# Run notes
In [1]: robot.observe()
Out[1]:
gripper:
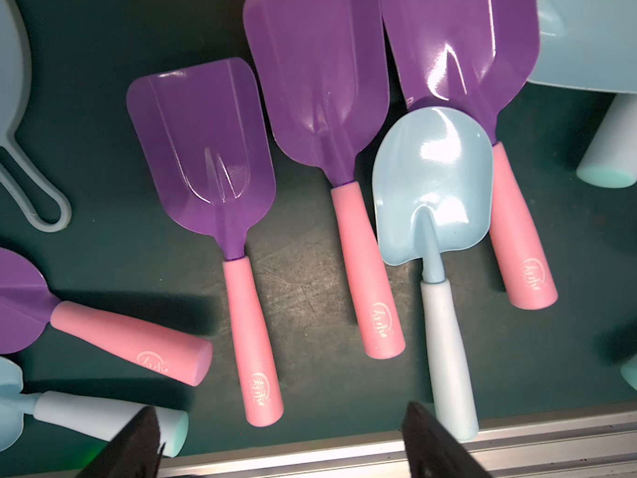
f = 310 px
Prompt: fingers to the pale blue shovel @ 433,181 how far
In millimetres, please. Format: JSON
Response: {"value_mm": 148}

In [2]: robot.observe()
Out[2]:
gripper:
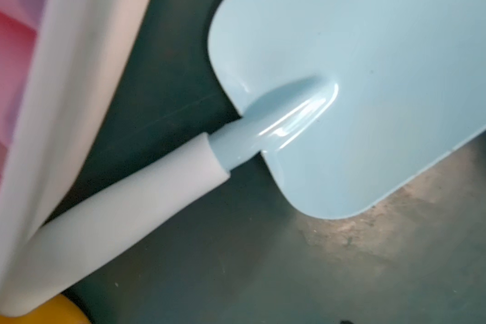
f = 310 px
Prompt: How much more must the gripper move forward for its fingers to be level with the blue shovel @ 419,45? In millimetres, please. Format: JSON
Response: {"value_mm": 26}

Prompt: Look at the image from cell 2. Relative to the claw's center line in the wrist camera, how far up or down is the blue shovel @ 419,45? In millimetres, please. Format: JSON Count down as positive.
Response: {"down_mm": -73}

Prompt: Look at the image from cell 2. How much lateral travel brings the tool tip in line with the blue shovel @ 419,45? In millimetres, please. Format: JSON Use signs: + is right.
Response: {"right_mm": 58}

